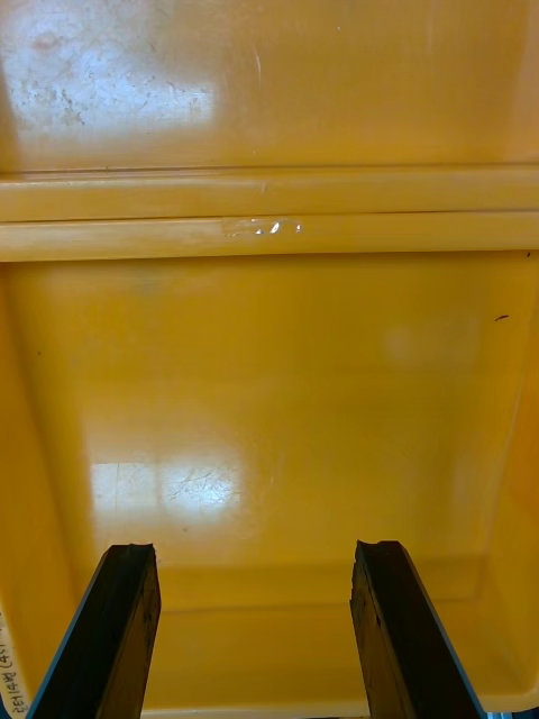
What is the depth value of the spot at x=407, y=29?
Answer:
20.5 cm
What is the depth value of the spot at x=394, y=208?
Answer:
17.1 cm
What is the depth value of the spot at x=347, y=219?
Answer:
17.2 cm
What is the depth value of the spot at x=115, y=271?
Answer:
24.0 cm
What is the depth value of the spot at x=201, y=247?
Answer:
17.5 cm
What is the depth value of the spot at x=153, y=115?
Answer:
21.5 cm
